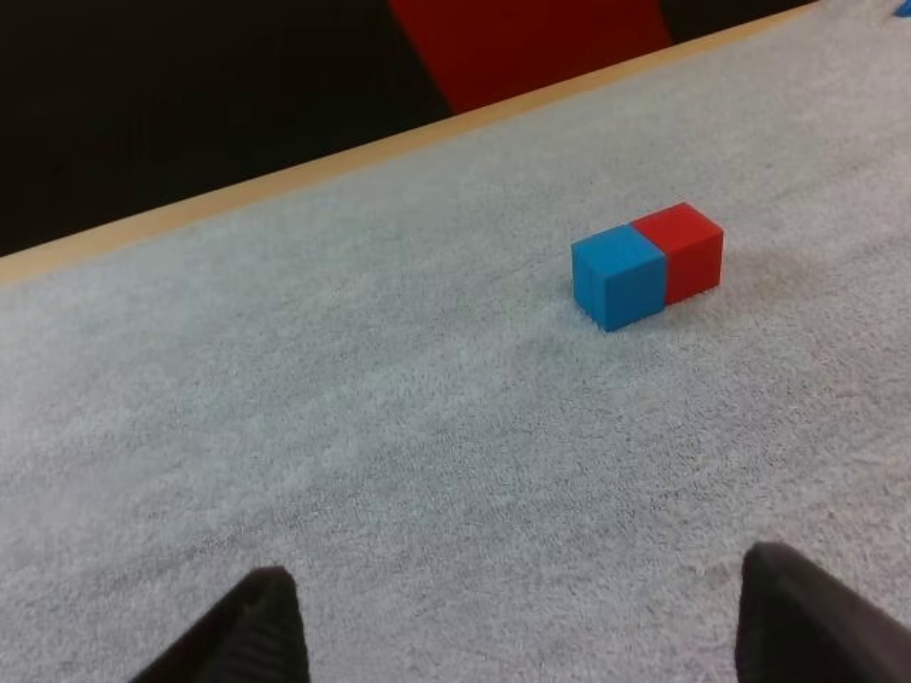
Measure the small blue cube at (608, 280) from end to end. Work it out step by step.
Physical size ≈ 5.5 cm
Edge pixels: (574, 293), (665, 259)
Size in the image = √((665 - 574)² + (293 - 259)²) = 97 px
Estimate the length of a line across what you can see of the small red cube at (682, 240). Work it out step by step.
Physical size ≈ 5.1 cm
Edge pixels: (669, 208), (703, 291)
Size in the image = √((703 - 669)² + (291 - 208)²) = 90 px
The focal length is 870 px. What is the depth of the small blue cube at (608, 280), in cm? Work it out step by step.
Depth = focal length · physical size / size in the image = 870 · 5.5 / 97 = 49.3 cm
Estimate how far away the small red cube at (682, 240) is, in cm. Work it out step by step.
Depth = focal length · physical size / size in the image = 870 · 5.1 / 90 = 49.3 cm
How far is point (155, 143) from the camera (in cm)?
82.3
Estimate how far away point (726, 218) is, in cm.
54.5
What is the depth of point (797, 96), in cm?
65.5
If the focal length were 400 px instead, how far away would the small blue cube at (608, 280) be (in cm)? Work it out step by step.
Depth = focal length · physical size / size in the image = 400 · 5.5 / 97 = 22.7 cm
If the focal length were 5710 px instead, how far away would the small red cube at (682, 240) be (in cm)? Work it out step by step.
Depth = focal length · physical size / size in the image = 5710 · 5.1 / 90 = 323.6 cm
